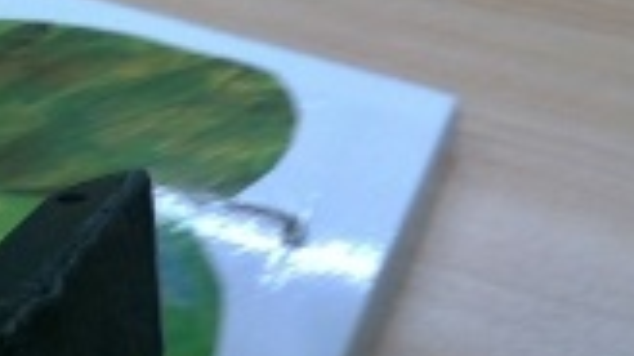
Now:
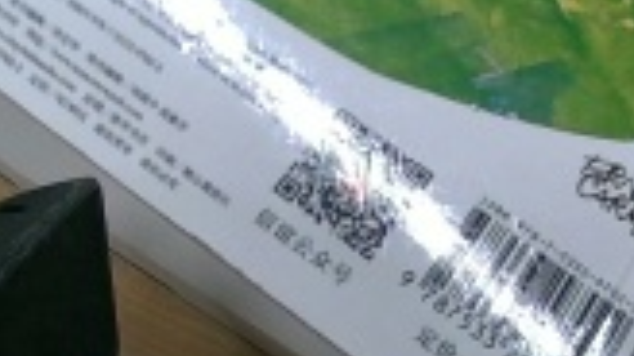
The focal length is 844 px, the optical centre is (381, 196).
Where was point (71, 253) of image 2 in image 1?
on the gripper
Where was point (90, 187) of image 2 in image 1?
on the gripper
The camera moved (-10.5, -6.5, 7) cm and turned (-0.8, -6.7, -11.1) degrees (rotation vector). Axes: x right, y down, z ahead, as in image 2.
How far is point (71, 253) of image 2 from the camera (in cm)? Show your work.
In image 1: it moves with the camera, so can't triangulate
Estimated depth ~ 8.2 cm
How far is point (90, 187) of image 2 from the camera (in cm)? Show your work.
In image 1: it moves with the camera, so can't triangulate
Estimated depth ~ 8.8 cm
